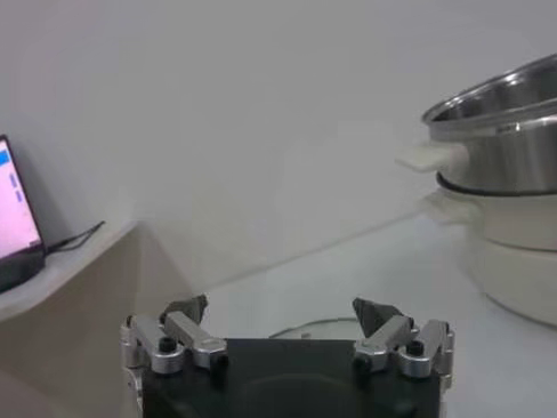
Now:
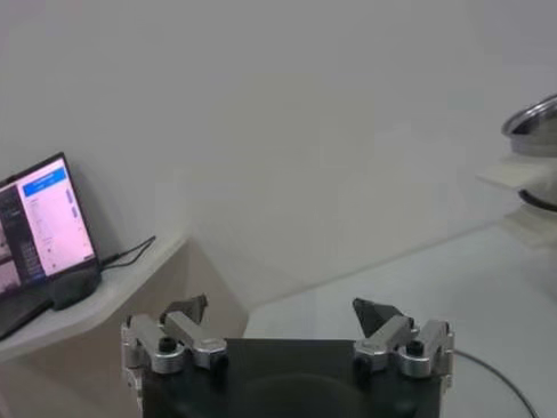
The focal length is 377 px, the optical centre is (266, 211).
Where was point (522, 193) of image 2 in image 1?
[438, 177]
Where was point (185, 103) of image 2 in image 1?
[132, 87]
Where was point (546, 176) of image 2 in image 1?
[448, 158]
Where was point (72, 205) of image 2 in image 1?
[16, 189]
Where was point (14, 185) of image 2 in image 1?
out of view
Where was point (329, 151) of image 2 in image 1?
[275, 137]
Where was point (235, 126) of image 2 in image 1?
[183, 111]
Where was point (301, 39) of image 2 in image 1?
[248, 26]
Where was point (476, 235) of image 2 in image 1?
[413, 219]
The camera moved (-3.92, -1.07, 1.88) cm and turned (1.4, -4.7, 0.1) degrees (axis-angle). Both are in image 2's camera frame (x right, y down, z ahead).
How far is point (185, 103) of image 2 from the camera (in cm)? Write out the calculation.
Match in image 1: (132, 87)
Lens distortion: small
Without the rotation = (132, 87) rotated by (-1.4, 4.7, -0.1) degrees = (167, 100)
Parallax in x = 167 - 185 = -18 px
Pixels from centre = 167 - 266 = -99 px
Depth = (focal length × move right - pixels from centre × move ahead) / parallax = (377 × (-3.92) - (-99) × 1.88) / (-18) = (-1477.84 - (-186.12)) / (-18) = -1291.72 / (-18) = 71.8 cm
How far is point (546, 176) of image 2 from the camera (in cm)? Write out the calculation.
Match in image 1: (448, 158)
Lens distortion: small
Without the rotation = (448, 158) rotated by (-1.4, 4.7, -0.1) degrees = (487, 165)
Parallax in x = 487 - 546 = -59 px
Pixels from centre = 487 - 266 = 221 px
Depth = (focal length × move right - pixels from centre × move ahead) / parallax = (377 × (-3.92) - 221 × 1.88) / (-59) = (-1477.84 - 415.48) / (-59) = -1893.32 / (-59) = 32.1 cm
